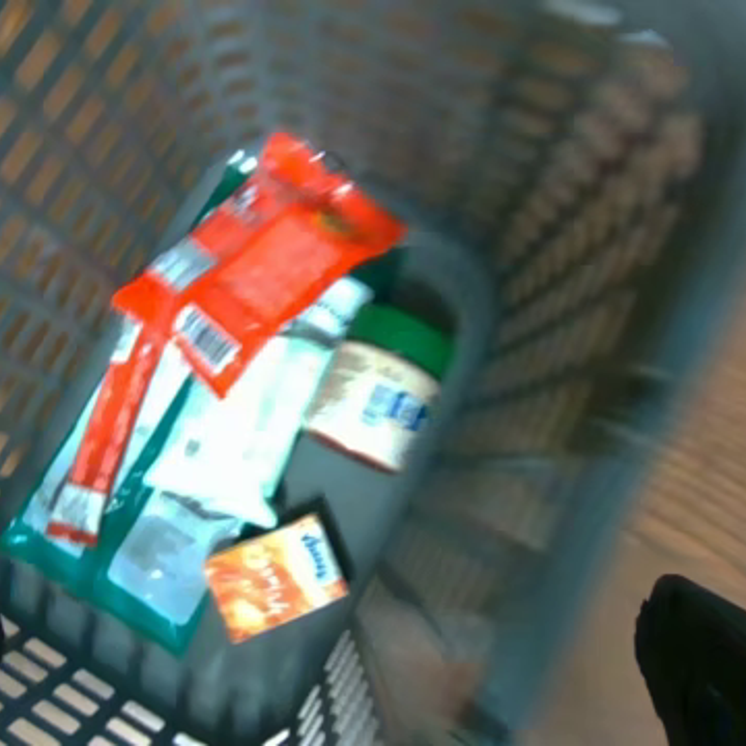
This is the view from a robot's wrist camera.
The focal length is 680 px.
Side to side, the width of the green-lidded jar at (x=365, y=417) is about six centimetres.
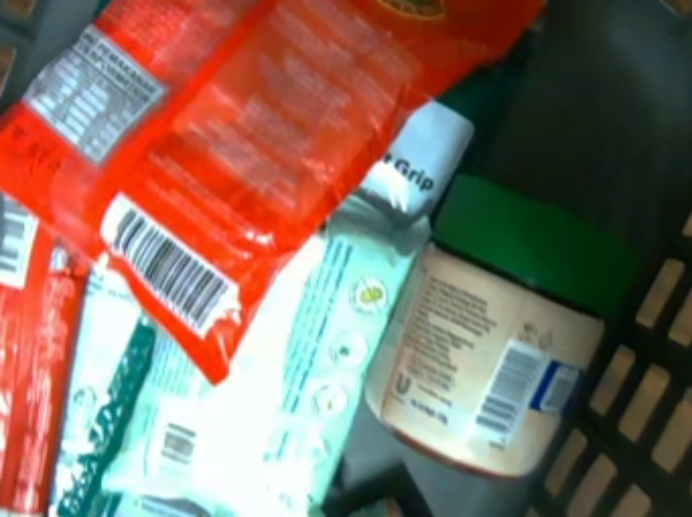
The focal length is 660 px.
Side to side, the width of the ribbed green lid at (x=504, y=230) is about two centimetres.
